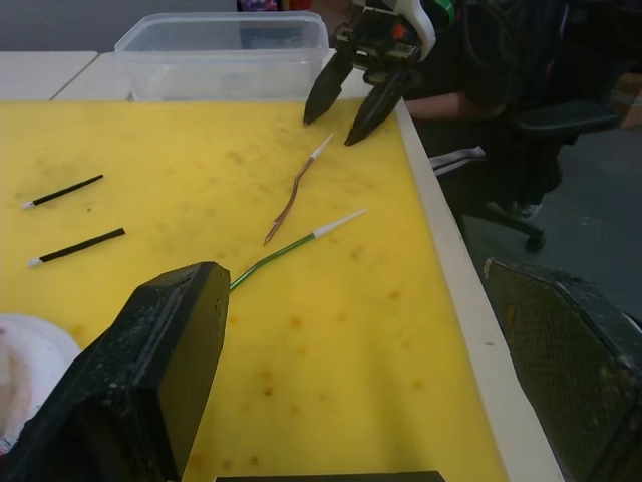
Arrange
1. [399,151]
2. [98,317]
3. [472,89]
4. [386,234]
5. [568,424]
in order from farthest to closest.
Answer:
[472,89]
[399,151]
[386,234]
[98,317]
[568,424]

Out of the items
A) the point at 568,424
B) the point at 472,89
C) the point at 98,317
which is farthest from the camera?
the point at 472,89

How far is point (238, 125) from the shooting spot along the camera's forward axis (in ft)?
1.145

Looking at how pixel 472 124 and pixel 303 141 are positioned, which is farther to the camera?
pixel 472 124

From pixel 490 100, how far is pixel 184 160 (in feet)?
2.377

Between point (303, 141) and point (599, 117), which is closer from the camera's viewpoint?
point (303, 141)

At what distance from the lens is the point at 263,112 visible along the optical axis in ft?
1.201

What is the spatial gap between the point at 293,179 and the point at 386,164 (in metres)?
0.074

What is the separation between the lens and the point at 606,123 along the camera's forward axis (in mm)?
837

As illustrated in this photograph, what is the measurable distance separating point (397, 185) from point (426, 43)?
0.434 feet

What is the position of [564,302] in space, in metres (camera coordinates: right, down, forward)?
(0.045, 0.011, 0.070)

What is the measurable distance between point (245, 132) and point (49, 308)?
0.203m

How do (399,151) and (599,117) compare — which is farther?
(599,117)

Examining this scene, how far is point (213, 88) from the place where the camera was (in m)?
0.402

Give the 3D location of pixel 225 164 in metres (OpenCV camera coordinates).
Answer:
(-0.069, -0.059, 0.302)

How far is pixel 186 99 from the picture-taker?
1.322ft

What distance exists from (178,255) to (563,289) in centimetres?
20.1

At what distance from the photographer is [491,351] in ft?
0.634

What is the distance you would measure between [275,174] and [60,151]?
0.585 ft

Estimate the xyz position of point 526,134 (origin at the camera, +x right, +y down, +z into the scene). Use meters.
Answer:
(0.442, -0.226, 0.819)

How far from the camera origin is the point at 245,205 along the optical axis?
0.265m

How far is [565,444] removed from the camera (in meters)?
0.070

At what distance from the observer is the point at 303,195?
10.78 inches
